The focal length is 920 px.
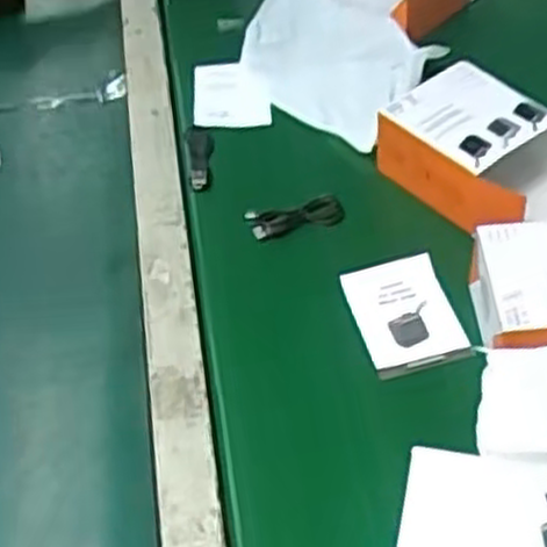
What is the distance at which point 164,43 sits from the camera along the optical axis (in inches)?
37.52

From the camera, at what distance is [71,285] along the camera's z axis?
0.753 meters

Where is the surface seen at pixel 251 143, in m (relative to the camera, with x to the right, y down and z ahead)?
(-0.020, -0.117, 0.846)

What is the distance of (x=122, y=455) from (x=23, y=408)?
9.4 centimetres

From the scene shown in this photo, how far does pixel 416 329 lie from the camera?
2.228 ft

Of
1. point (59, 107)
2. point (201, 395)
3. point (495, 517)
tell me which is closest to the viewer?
point (495, 517)

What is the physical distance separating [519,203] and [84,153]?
38.4cm

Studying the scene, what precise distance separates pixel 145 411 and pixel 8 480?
100 mm

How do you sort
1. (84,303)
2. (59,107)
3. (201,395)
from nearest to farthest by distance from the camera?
(201,395)
(84,303)
(59,107)

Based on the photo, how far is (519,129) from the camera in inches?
28.40

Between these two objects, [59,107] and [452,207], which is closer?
[452,207]

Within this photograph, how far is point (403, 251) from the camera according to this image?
0.729 m

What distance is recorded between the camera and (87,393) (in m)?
0.648

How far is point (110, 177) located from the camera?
830mm

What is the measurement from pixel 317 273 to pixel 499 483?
0.266m

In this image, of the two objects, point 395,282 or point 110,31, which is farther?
point 110,31

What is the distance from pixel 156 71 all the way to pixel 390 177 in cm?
28.2

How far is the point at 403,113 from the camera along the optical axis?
75.2 cm

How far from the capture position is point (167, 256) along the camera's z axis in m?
0.743

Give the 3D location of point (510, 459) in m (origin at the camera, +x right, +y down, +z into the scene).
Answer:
(0.134, 0.106, 0.513)

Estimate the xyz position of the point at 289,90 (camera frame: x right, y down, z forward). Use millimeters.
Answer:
(16, -179, 915)

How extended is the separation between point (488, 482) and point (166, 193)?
40.5 centimetres
